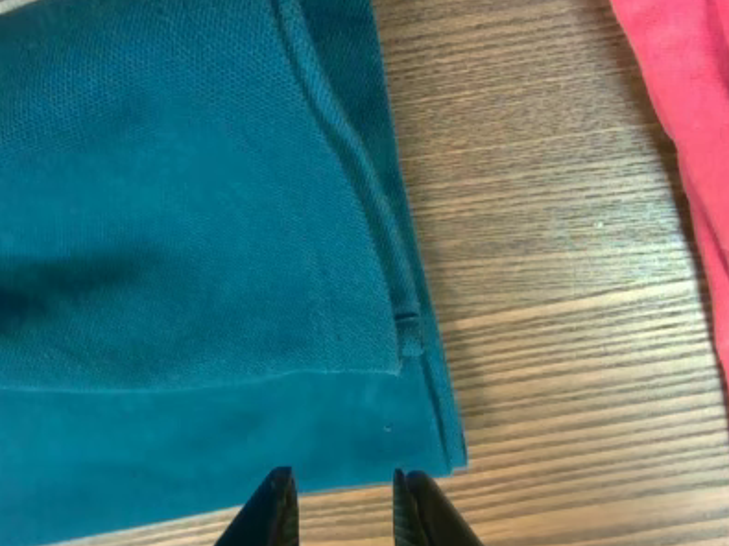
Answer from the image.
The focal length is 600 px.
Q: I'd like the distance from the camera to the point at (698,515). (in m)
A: 0.255 metres.
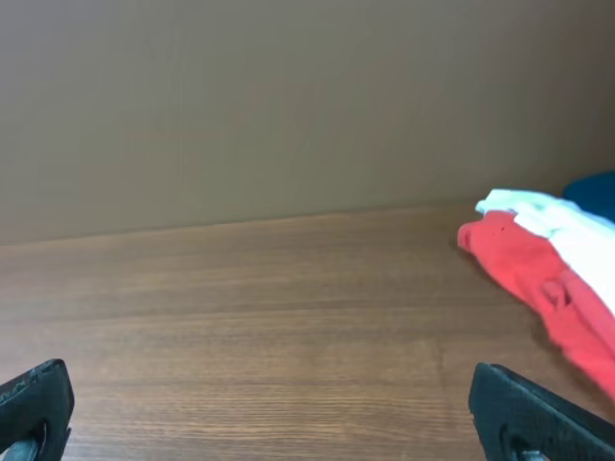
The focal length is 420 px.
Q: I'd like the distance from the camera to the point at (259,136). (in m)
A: 0.577 metres.
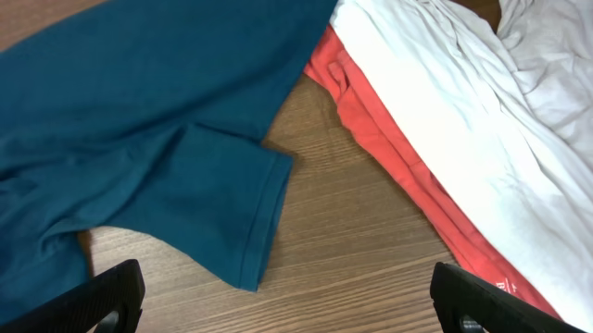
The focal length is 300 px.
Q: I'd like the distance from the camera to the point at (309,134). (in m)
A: 0.350 metres.
